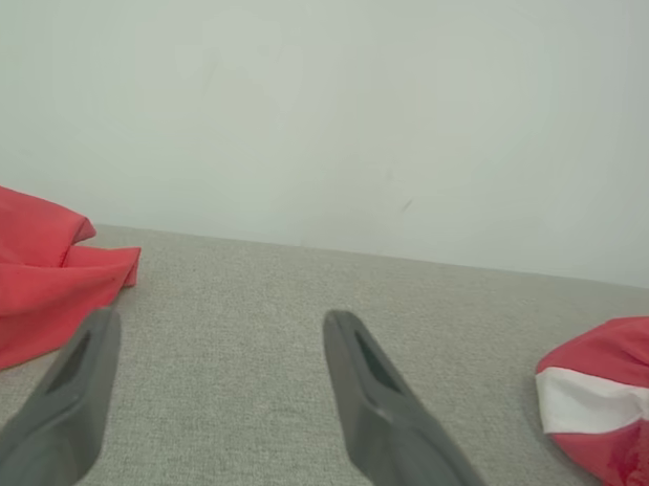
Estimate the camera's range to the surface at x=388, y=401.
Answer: about 85 millimetres
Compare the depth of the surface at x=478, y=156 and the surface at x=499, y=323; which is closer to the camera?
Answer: the surface at x=499, y=323
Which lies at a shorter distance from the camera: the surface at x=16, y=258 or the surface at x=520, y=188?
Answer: the surface at x=16, y=258
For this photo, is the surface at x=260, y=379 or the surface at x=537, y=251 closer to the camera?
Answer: the surface at x=260, y=379
